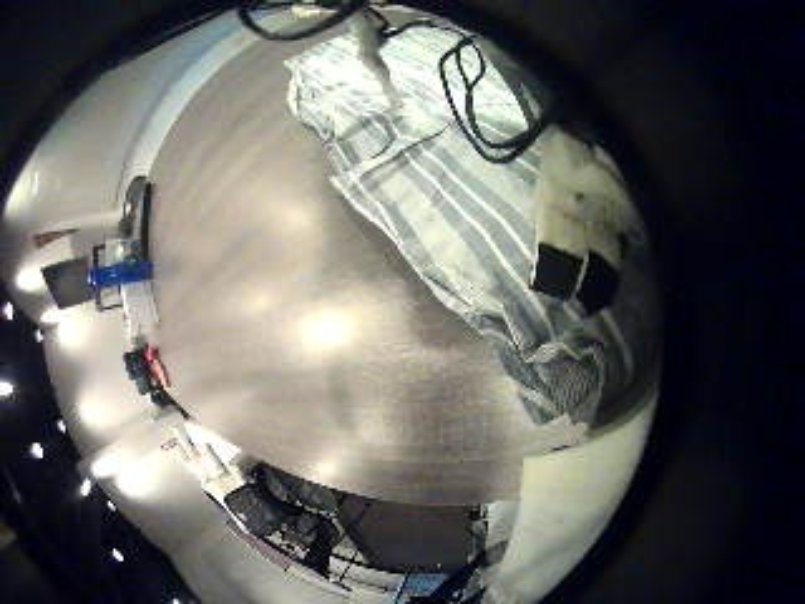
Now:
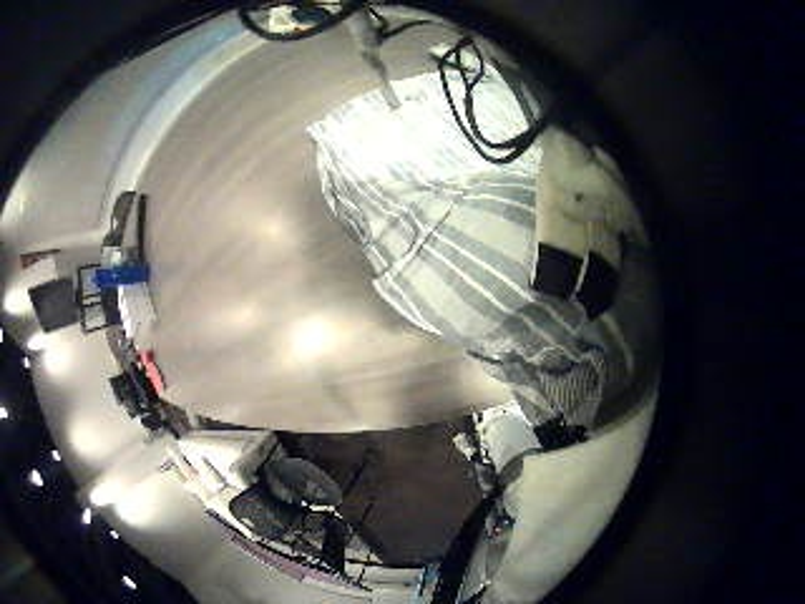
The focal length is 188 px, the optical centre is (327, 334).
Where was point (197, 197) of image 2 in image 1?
[192, 194]
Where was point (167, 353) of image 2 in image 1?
[170, 353]
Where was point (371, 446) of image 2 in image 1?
hidden
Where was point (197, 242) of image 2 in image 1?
[191, 250]
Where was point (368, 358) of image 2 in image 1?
[378, 440]
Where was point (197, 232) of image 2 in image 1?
[191, 237]
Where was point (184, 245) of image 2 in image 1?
[180, 249]
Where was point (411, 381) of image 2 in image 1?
[424, 470]
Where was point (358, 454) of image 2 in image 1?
hidden
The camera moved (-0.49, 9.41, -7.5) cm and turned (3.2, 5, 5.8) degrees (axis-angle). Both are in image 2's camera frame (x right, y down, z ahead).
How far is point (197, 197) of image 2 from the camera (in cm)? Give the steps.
Match in image 1: (192, 194)
Lens distortion: too large to triangulate
Depth ≈ 32.8 cm
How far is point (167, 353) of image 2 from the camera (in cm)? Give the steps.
Match in image 1: (170, 353)
Lens distortion: too large to triangulate
Depth ≈ 56.6 cm
